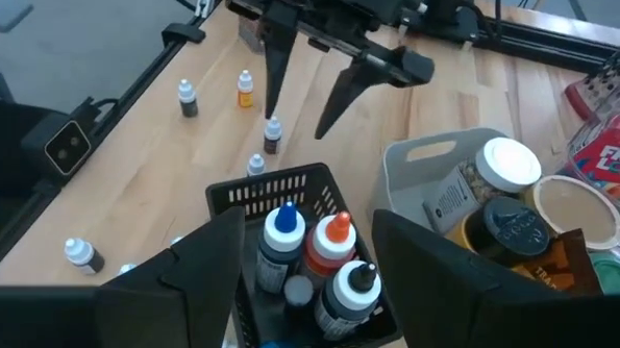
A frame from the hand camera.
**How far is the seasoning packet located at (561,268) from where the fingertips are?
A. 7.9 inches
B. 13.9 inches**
A

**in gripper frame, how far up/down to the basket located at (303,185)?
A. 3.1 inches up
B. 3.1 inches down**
B

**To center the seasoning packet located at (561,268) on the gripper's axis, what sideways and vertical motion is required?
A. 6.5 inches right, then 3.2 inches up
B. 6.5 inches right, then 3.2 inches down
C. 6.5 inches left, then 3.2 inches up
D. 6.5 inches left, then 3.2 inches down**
B

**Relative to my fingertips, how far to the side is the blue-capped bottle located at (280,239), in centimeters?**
1.3 centimeters left

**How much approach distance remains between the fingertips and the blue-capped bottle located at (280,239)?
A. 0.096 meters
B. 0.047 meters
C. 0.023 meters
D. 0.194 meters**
A

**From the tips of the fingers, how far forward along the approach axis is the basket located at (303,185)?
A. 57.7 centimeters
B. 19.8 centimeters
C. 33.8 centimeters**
B

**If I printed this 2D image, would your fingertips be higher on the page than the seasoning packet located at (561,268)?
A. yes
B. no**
A

